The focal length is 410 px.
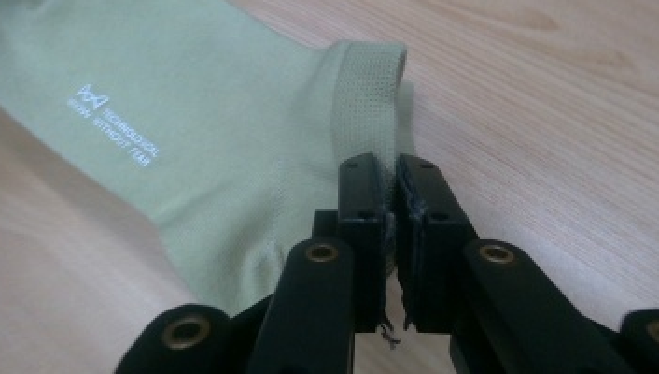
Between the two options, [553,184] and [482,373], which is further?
[553,184]

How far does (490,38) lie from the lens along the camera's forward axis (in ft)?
0.61

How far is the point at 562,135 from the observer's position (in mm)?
170

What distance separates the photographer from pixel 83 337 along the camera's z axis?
6.25 inches

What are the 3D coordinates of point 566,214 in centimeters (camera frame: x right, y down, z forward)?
(9.6, 1.1, 16.1)

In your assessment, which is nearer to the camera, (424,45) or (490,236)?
(490,236)

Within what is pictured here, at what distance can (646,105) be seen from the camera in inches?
6.74

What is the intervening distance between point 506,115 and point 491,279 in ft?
0.43

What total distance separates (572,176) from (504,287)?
0.13 metres

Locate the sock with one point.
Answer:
(182,88)

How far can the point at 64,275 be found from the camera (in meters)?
0.17

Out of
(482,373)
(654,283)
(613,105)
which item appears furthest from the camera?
(613,105)

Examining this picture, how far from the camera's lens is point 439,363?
149 mm

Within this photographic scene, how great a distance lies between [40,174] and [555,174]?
0.22 metres

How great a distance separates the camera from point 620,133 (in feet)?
0.55

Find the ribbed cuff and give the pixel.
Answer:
(374, 116)

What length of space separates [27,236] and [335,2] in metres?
0.17

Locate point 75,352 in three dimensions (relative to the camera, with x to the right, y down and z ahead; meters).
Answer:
(-0.095, 0.062, 0.157)

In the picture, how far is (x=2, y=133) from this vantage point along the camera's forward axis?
0.615ft
